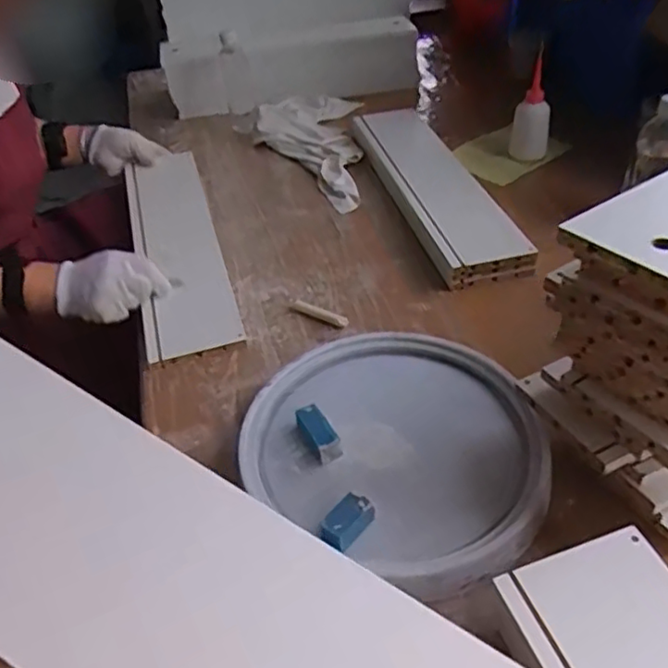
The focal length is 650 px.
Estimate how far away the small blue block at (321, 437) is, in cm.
63.4
